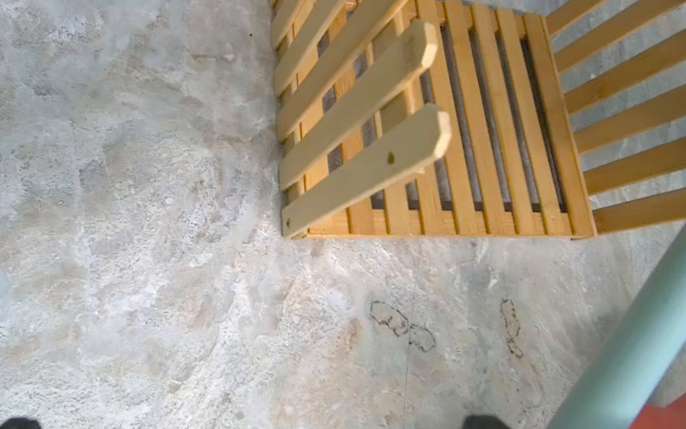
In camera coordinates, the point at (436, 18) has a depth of 16.9 inches.
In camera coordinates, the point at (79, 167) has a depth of 10.1 inches.
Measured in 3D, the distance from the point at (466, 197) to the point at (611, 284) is 6.8 inches.
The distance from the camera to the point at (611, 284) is 18.2 inches.
